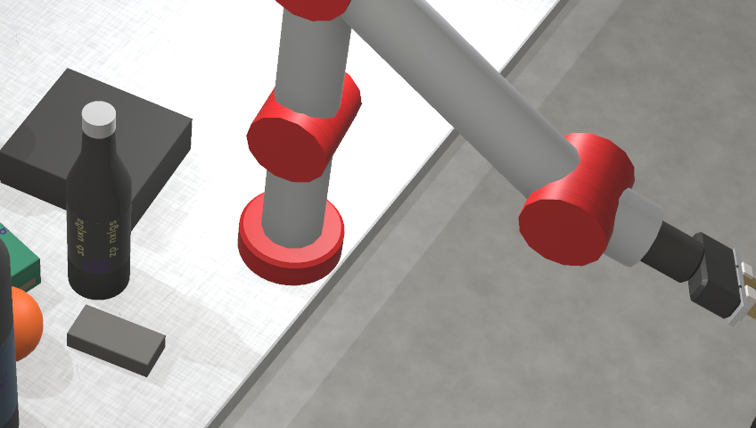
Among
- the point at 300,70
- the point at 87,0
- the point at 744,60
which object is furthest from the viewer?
the point at 744,60

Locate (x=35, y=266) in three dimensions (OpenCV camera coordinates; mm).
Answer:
(-327, 50, 1828)

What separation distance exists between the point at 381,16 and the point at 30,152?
46.7cm

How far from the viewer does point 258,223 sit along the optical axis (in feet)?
6.20

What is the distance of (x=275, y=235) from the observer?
1865 mm

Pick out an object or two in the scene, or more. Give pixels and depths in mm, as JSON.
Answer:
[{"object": "box", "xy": [59, 142], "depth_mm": 1912}, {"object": "block", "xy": [116, 341], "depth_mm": 1795}]

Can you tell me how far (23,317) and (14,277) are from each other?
0.242 feet

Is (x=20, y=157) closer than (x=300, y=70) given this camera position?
No

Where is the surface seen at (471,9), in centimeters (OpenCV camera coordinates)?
(10.6, -23.3, 217.6)

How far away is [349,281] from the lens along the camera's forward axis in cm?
309.0

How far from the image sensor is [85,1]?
2.12 meters

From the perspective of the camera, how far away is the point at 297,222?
184.4cm

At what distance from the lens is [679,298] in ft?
10.31

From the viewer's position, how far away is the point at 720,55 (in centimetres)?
353.3

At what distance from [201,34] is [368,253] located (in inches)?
42.44

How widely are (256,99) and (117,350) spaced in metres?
0.38

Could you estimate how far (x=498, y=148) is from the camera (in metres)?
1.64

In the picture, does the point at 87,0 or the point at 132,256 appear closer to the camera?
the point at 132,256
